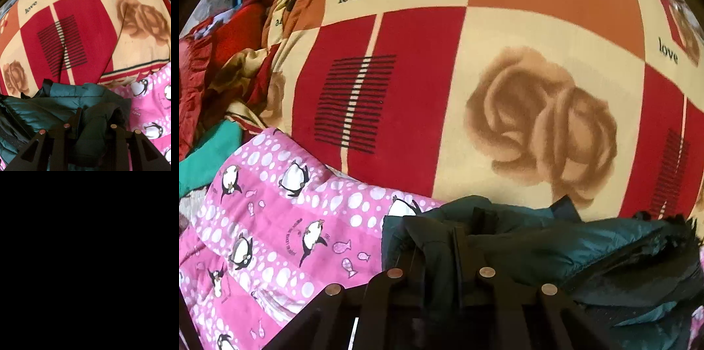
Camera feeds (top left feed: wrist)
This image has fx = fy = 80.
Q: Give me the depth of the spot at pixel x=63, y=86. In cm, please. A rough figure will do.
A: about 19 centimetres
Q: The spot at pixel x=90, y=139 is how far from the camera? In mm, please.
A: about 64 millimetres
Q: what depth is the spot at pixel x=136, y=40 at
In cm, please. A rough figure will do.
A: about 15 centimetres
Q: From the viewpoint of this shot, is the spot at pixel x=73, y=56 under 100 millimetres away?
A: no
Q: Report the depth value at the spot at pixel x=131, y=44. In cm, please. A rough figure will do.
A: about 16 centimetres
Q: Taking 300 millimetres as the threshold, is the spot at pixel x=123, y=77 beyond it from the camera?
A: no
